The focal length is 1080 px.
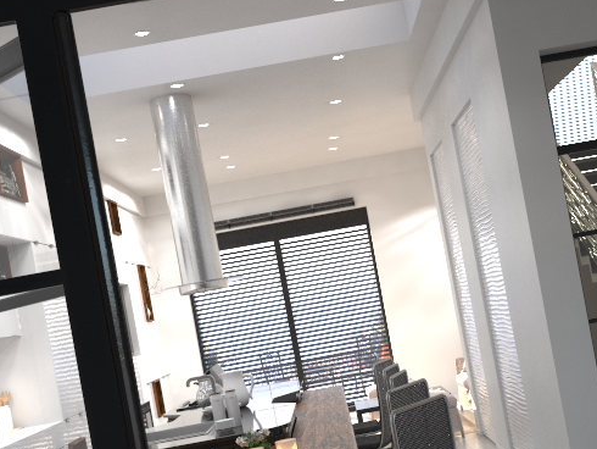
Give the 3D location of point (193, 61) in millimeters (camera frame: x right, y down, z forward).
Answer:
(-794, -1226, 8318)

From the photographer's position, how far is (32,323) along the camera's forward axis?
2017 millimetres

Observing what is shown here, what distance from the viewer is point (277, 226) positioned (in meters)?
14.7

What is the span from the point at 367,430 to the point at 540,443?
72.9 inches

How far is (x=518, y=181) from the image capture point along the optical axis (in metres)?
6.27

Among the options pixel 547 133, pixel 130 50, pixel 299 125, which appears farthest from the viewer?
pixel 299 125

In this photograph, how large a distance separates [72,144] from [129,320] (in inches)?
422

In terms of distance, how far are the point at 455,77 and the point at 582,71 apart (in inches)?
64.1

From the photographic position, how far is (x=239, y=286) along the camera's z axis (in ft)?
49.0

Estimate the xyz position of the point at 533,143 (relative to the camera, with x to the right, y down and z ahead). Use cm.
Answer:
(135, -47, 621)

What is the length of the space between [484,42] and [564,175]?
0.95 metres

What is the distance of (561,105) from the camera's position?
6416mm

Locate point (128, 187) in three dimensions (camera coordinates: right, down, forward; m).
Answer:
(-2.09, -0.45, 13.49)

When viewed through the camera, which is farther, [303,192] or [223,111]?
[303,192]

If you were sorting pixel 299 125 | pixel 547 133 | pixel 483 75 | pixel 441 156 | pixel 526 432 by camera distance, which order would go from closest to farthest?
1. pixel 547 133
2. pixel 483 75
3. pixel 526 432
4. pixel 441 156
5. pixel 299 125

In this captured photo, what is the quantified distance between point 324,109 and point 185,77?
2.49m

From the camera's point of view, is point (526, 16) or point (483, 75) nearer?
point (526, 16)

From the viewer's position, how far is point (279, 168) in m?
14.3

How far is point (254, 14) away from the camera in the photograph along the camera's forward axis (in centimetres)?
687

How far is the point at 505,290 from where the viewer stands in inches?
296

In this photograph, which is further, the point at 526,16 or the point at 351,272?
the point at 351,272

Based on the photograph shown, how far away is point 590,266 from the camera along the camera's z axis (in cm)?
634

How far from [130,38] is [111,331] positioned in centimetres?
518
